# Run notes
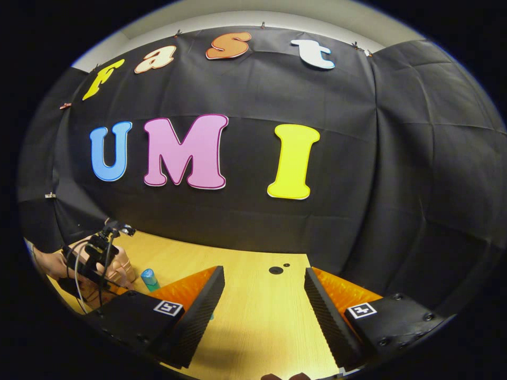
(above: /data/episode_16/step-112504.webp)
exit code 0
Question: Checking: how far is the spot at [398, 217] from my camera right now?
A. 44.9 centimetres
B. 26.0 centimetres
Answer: A.

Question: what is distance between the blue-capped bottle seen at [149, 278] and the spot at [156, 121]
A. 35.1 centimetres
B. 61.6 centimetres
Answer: B.

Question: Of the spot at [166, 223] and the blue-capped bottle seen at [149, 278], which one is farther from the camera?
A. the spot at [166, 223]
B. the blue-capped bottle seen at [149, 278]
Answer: A.

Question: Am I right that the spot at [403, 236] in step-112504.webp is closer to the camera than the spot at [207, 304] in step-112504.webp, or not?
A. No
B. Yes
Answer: A.

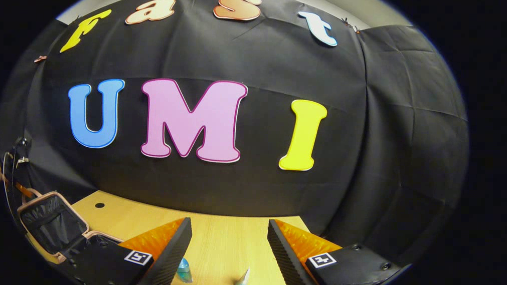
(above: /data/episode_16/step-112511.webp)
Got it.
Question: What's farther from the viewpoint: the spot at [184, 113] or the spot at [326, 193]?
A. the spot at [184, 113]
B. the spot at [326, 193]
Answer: B.

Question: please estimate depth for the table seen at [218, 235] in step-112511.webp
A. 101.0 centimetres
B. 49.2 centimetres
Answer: B.

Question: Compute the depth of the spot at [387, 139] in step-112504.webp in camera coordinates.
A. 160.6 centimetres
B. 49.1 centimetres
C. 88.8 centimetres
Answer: B.

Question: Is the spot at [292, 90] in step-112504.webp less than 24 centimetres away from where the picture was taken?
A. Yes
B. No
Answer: B.

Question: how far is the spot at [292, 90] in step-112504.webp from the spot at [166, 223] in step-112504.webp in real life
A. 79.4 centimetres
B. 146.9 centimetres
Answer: A.

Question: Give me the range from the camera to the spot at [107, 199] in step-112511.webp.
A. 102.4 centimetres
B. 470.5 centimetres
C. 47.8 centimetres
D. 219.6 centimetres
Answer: C.

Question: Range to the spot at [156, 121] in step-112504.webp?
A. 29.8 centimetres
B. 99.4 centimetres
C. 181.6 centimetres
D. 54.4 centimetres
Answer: D.

